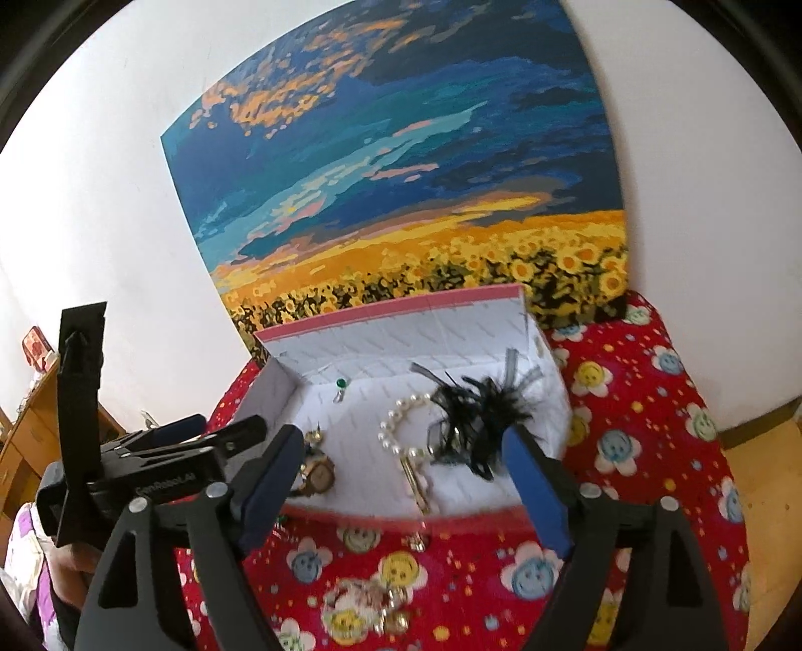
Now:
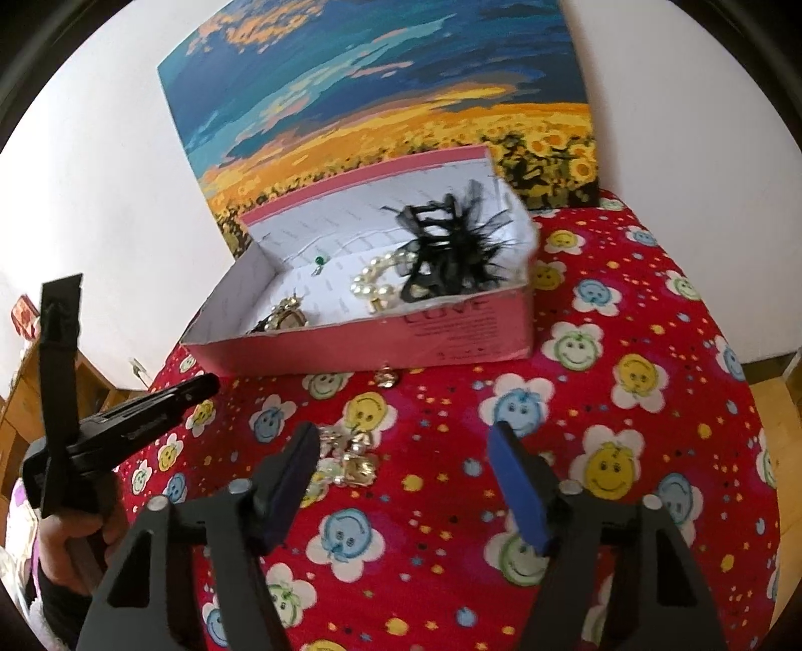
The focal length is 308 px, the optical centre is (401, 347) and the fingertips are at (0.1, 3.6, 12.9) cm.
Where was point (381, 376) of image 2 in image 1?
[412, 538]
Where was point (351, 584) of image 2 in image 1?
out of view
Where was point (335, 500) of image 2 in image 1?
[375, 643]
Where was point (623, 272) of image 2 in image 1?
[646, 416]
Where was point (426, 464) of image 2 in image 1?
[453, 619]
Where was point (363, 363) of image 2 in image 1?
[394, 524]
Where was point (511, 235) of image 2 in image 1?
[542, 392]
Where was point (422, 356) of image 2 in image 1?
[450, 525]
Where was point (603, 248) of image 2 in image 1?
[629, 384]
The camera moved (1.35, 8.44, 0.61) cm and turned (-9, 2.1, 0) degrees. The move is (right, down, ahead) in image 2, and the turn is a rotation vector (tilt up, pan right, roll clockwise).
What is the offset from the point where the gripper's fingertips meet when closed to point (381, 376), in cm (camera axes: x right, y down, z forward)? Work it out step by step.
In image 1: (412, 538)
Lens distortion: too large to triangulate
Depth ≈ 19.6 cm
Right of the camera = (x - centre x) * depth / focal length = (381 - 401) * 19.6 / 308 = -1.3 cm
Down from the camera = (y - centre y) * depth / focal length = (376 - 347) * 19.6 / 308 = 1.8 cm
From the fingertips = (right, down, depth) - fingertips = (-1.3, 1.8, 19.6) - (0.1, 3.6, 12.9) = (-1.4, -1.8, 6.7) cm
Between the fingers? no
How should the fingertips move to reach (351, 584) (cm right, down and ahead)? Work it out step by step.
In image 1: out of view, so can't triangulate
Depth ≈ 11.4 cm
Right of the camera ≈ -2.4 cm
Down from the camera ≈ 11.4 cm
From the fingertips = (right, down, depth) - fingertips = (-2.4, 11.4, 11.4) - (0.1, 3.6, 12.9) = (-2.5, 7.8, -1.5) cm
Between the fingers? no
